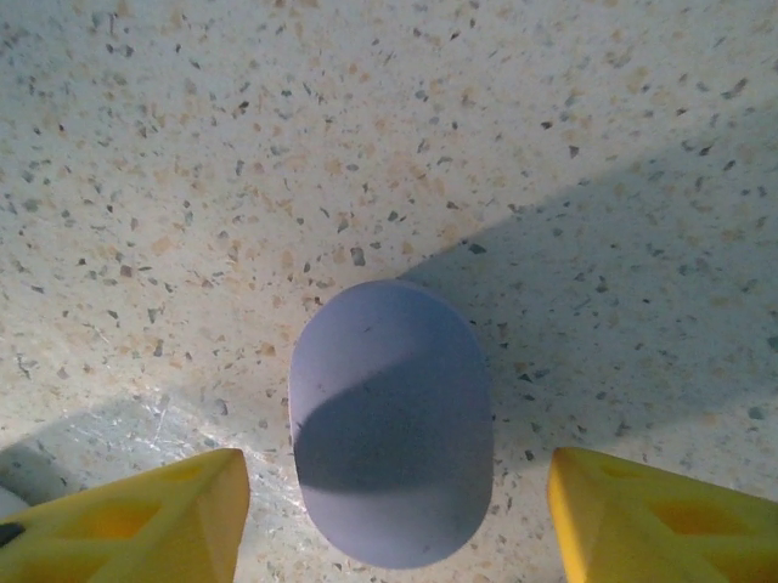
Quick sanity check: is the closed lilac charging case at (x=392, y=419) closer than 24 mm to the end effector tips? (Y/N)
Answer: Y
